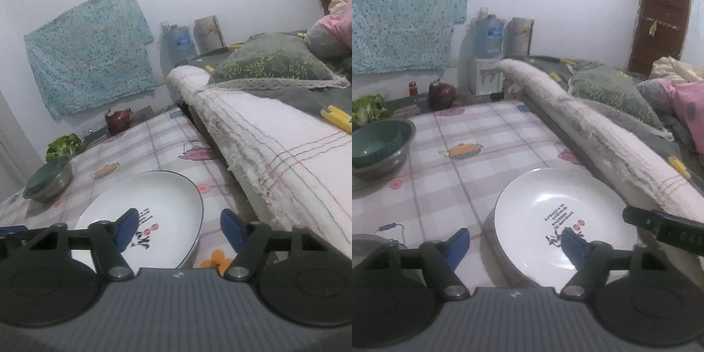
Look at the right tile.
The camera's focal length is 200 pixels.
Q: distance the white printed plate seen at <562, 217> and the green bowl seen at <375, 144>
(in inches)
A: 14 inches
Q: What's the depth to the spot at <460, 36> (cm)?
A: 151 centimetres
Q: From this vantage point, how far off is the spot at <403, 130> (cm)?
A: 31 centimetres
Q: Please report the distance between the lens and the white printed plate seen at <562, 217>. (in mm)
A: 269 millimetres
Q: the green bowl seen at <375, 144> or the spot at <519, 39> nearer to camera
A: the green bowl seen at <375, 144>
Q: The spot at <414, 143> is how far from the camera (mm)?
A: 353 millimetres
